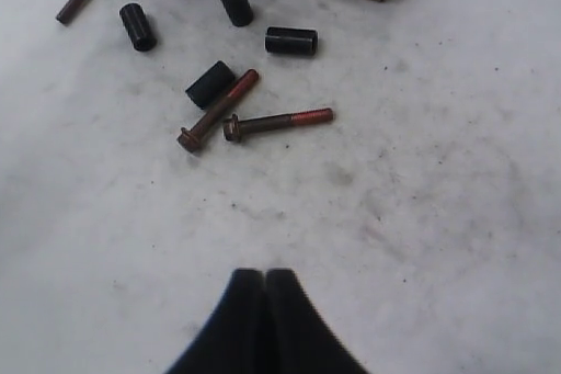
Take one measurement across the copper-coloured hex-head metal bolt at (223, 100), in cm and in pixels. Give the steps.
Actual span ~ 7.3 cm
Opposite edges: (184, 147), (250, 69)
Span in pixels = sqrt((250 - 184)**2 + (147 - 69)**2) = 102 px
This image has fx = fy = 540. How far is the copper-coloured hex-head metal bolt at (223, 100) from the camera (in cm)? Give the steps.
Depth = focal length * actual span / span in pixels = 540 * 7.3 / 102 = 38.6 cm
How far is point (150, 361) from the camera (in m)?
0.336
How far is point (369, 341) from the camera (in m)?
0.312
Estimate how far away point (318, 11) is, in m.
0.391
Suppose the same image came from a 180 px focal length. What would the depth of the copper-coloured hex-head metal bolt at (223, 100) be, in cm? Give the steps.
Depth = focal length * actual span / span in pixels = 180 * 7.3 / 102 = 12.9 cm
